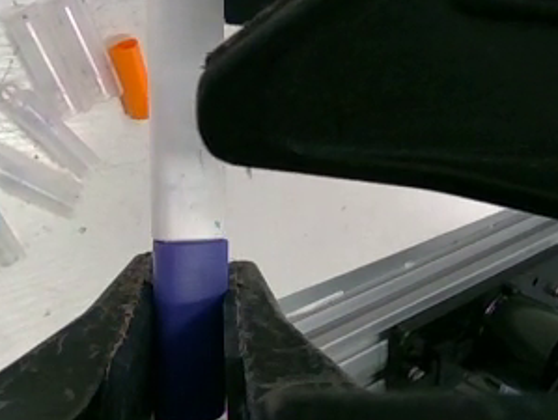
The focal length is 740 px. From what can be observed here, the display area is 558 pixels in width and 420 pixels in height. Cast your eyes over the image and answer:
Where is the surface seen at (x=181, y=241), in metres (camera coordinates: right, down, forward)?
(-0.015, 0.005, 0.115)

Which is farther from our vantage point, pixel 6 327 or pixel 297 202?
pixel 297 202

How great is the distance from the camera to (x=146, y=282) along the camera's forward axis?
126 mm

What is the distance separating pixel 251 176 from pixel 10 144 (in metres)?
0.121

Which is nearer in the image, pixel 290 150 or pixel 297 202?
pixel 290 150

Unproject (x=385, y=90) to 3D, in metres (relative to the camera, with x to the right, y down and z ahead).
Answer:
(0.012, -0.014, 0.087)

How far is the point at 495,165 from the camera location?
0.090 m

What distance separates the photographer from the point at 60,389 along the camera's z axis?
81 millimetres

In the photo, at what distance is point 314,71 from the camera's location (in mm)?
86

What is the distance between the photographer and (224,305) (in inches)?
4.65

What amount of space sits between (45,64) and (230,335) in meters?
0.189

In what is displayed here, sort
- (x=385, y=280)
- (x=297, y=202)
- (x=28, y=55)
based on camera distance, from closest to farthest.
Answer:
(x=28, y=55), (x=297, y=202), (x=385, y=280)

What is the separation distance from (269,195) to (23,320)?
13.2 centimetres

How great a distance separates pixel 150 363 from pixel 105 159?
18.7 centimetres

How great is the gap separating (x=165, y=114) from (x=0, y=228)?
18.0 centimetres

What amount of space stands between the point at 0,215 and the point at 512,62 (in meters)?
0.227

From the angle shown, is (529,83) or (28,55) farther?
(28,55)

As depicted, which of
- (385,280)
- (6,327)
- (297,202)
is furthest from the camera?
(385,280)

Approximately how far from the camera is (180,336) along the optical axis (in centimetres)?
11.8

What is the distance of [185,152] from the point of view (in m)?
0.115

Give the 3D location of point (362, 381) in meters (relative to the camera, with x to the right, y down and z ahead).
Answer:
(0.052, 0.108, 0.470)

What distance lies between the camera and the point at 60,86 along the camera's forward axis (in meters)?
0.267

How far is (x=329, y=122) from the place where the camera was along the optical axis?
89 millimetres
